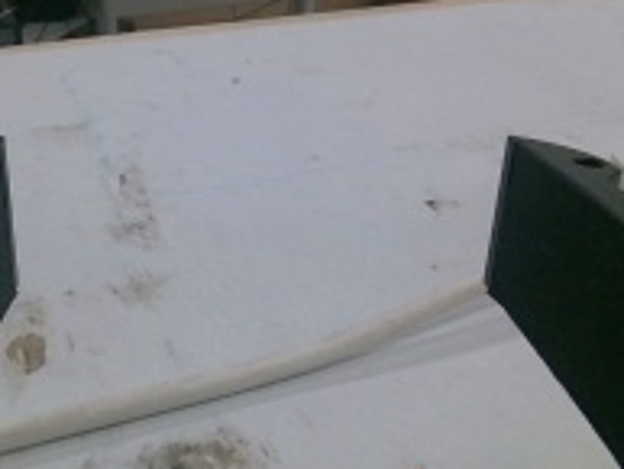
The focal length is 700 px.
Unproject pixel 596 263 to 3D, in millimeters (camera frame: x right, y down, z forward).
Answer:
(34, 3, 92)

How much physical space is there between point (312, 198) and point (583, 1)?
1.261 ft

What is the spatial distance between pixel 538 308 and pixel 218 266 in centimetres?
15.5

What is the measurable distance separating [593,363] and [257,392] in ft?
0.396

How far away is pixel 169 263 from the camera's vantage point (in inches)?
9.72

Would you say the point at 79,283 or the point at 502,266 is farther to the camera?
the point at 79,283

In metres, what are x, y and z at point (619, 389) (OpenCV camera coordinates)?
(0.034, 0.017, 0.089)

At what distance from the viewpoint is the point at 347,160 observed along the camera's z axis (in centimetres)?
32.1

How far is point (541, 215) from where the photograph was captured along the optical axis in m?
0.105

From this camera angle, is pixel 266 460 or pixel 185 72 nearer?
pixel 266 460

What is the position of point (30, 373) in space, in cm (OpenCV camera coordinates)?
(-8.2, 4.1, 19.7)

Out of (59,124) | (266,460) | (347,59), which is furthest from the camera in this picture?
(347,59)

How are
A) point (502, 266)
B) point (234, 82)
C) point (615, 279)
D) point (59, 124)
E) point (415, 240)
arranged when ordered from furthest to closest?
point (234, 82)
point (59, 124)
point (415, 240)
point (502, 266)
point (615, 279)

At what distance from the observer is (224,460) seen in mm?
180

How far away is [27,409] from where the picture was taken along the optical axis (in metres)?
0.186

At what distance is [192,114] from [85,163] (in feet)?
0.234

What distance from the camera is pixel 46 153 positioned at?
0.308 metres

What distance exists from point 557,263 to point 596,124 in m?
0.295

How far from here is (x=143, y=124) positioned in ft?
1.119

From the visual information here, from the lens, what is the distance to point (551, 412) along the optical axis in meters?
0.205

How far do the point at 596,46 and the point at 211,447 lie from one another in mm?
400

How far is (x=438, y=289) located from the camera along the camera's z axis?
0.810 feet

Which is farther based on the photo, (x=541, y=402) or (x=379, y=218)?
(x=379, y=218)
